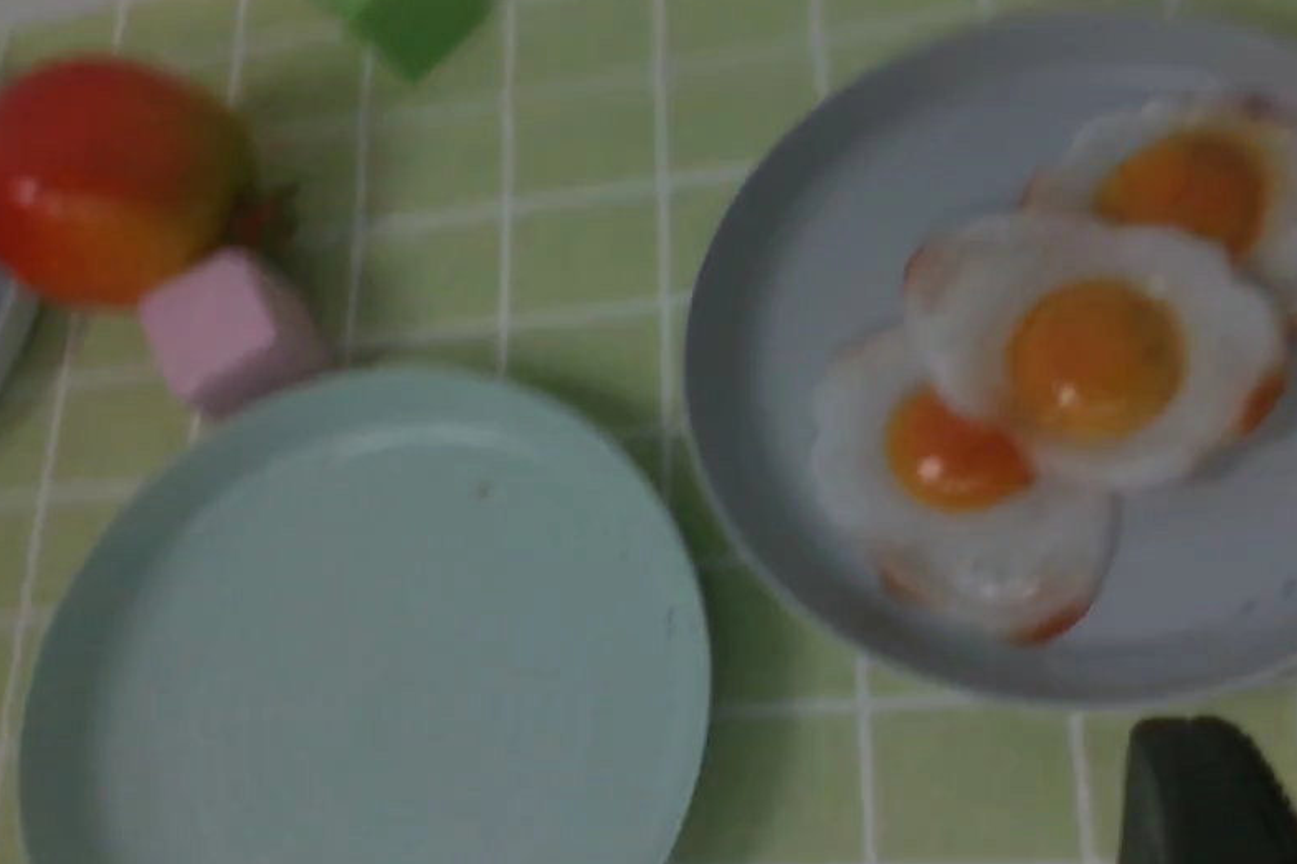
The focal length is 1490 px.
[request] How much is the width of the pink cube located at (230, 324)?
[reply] 4.1 cm.
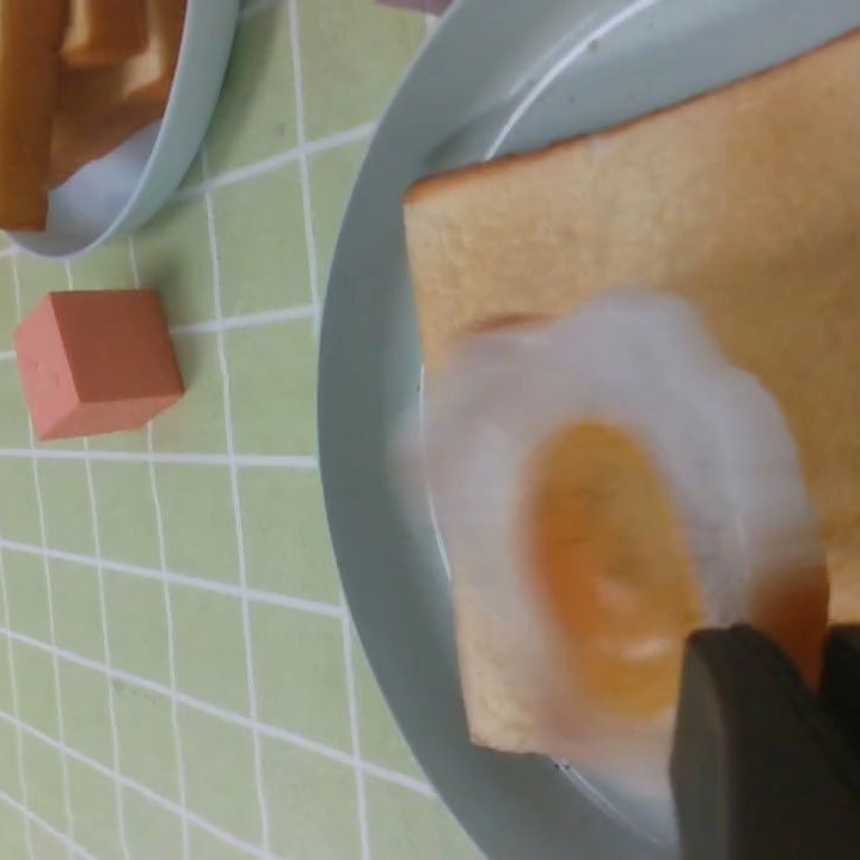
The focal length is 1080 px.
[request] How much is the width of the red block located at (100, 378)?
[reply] 4.7 cm.
